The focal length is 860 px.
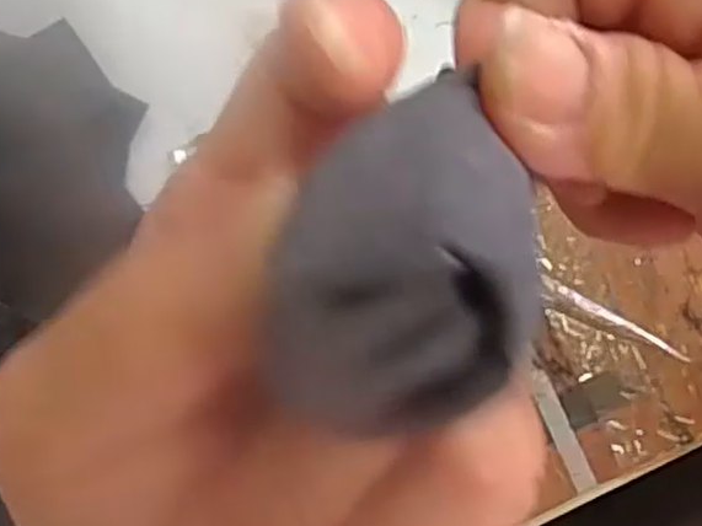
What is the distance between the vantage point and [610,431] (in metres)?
0.358

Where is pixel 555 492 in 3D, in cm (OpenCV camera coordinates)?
(8.7, 9.7, 35.4)

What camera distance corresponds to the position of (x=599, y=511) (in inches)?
17.28

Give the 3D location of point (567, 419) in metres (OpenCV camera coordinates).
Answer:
(0.094, 0.068, 0.361)

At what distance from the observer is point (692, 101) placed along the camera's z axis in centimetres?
11.7

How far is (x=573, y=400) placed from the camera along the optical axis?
0.362 meters

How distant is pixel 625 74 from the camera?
0.392 ft

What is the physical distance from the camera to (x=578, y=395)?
36.2 centimetres

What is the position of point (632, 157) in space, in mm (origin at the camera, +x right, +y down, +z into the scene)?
(42, -15, 122)

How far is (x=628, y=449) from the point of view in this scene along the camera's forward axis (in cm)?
35.6

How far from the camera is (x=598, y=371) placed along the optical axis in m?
0.363

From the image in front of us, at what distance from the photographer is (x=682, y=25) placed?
12.5 centimetres
